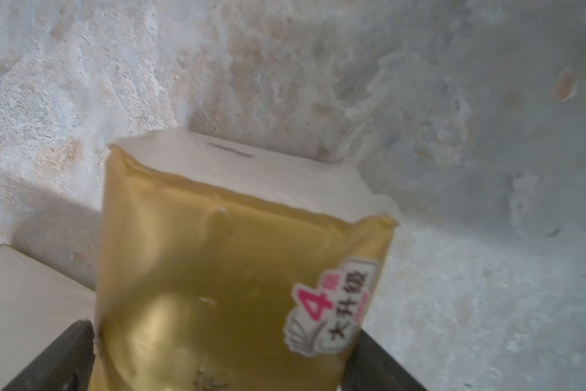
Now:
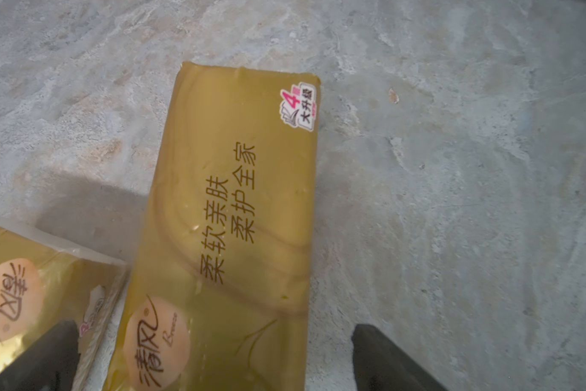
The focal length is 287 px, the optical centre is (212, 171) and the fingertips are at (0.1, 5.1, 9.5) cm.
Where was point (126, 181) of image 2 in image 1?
[96, 200]
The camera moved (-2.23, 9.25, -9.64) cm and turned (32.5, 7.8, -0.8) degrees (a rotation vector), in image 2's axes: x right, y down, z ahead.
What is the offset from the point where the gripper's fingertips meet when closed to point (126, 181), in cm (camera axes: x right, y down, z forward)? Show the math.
In image 1: (96, 200)
Lens distortion: small
Without the rotation = (96, 200) rotated by (-32.5, -7.8, 0.8) degrees = (3, 407)
Shift in y = 407 − 181 = 226 px
Pixels from centre = 407 − 171 = 236 px
Depth = (focal length × move down − pixels from centre × move ahead) ÷ shift = (287 × 9.25 − 236 × (-9.64)) ÷ 226 = (2654.75 − (-2275.04)) ÷ 226 = 4929.79 ÷ 226 = 21.8 cm
Right of the camera = (x − centre x) × depth ÷ focal length = (126 − 212) × 21.8 ÷ 287 = -6.5 cm
Down from the camera = (y − centre y) × depth ÷ focal length = (181 − 171) × 21.8 ÷ 287 = 0.8 cm
From the fingertips = (right, down, depth) − fingertips = (-6.5, 0.8, 21.8) − (0.1, 5.1, 9.5) = (-6.6, -4.3, 12.3) cm
Between the fingers? no
